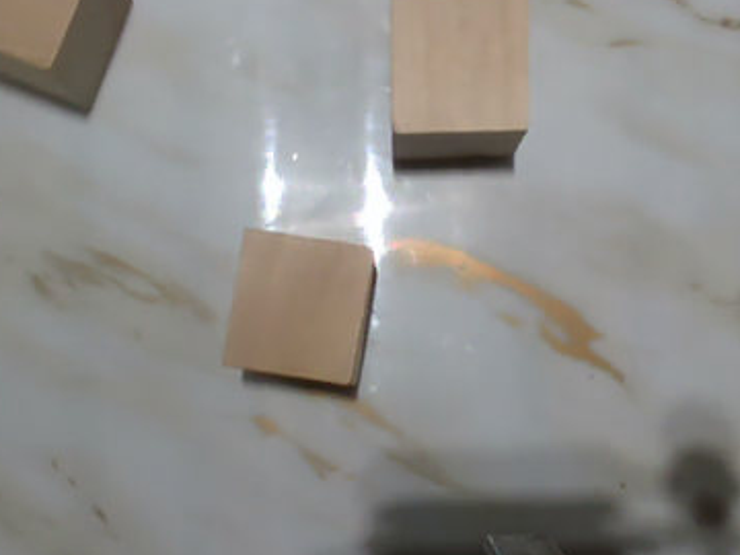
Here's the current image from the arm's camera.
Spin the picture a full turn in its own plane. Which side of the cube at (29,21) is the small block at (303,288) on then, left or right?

right

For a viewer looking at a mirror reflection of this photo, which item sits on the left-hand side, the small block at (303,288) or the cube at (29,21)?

the small block

